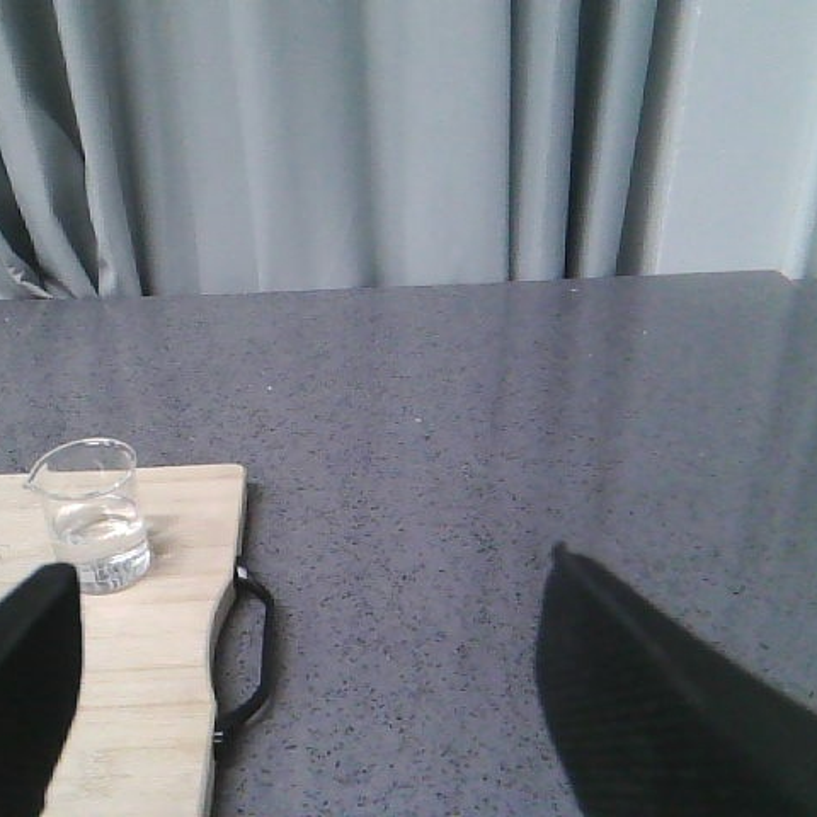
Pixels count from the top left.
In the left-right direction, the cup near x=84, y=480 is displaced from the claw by 11cm to the left.
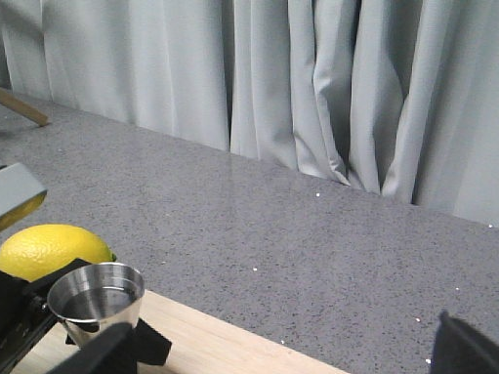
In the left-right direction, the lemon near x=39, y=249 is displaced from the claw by 19cm to the left.
